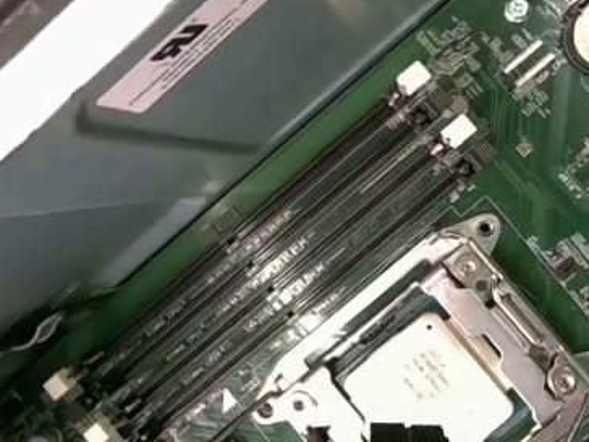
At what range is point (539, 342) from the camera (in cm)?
19.4

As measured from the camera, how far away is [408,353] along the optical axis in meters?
0.20

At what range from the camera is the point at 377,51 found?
0.651ft

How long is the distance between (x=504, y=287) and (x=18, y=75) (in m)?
0.16

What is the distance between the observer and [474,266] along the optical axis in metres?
0.20

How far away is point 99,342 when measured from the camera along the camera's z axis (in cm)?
22.8

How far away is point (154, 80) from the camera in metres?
0.10

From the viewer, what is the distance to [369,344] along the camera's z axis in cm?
20.8

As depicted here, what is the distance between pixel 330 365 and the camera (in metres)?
0.21

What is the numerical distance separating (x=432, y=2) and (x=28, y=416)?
197 mm

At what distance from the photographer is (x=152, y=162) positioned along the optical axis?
5.59 inches

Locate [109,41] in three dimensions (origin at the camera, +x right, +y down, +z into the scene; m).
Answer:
(-0.018, -0.017, 0.063)

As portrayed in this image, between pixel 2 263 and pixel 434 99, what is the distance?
0.12 meters

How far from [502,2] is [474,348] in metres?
0.11

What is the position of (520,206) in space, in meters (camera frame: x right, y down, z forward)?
(0.072, -0.005, 0.198)

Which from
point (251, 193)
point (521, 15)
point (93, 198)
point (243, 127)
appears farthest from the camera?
point (251, 193)

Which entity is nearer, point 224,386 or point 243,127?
point 243,127

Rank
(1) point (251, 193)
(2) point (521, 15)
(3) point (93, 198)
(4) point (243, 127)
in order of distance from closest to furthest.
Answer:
1. (3) point (93, 198)
2. (4) point (243, 127)
3. (2) point (521, 15)
4. (1) point (251, 193)

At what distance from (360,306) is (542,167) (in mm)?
74

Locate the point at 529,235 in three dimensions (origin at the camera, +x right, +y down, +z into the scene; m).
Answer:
(0.075, 0.005, 0.198)

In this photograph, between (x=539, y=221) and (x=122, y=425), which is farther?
(x=122, y=425)

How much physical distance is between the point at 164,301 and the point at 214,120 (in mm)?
93
